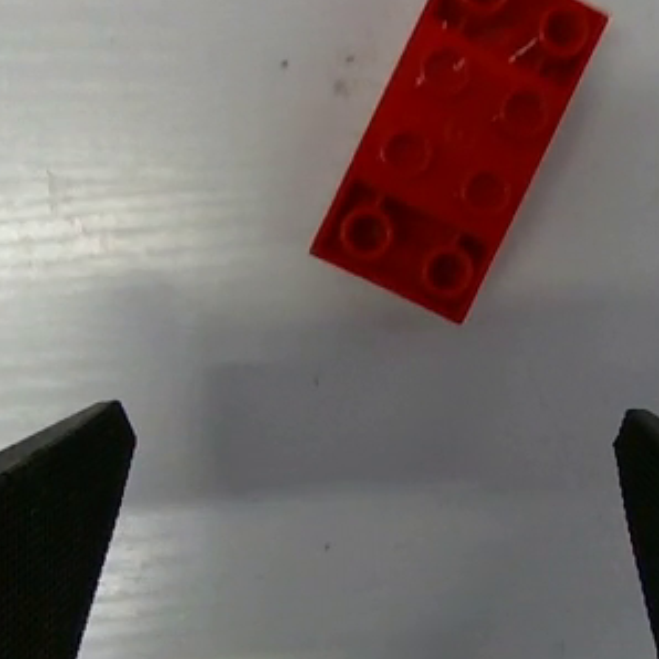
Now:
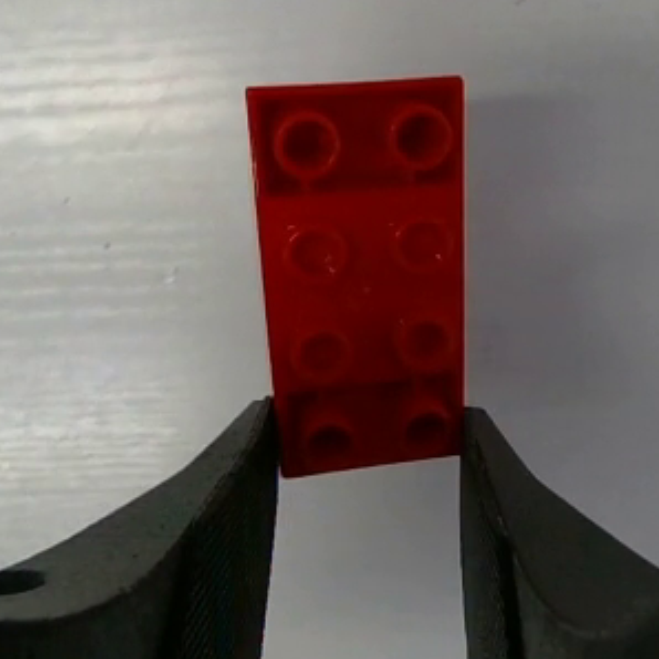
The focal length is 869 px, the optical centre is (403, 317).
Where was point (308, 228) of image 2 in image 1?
moved
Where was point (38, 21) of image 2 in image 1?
out of view
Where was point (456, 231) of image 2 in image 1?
moved
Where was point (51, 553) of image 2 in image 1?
on the gripper
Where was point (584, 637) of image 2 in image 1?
on the gripper
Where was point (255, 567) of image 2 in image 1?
on the gripper
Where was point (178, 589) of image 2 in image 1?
on the gripper
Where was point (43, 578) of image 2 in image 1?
on the gripper
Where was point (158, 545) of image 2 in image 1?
on the gripper
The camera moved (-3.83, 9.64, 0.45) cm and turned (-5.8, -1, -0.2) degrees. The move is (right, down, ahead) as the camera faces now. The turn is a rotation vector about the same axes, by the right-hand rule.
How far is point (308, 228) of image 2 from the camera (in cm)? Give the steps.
Match in image 1: it moved, so can't triangulate
Estimated depth ≈ 12.7 cm
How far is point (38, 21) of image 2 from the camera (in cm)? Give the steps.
Match in image 1: out of view, so can't triangulate
Estimated depth ≈ 17.3 cm
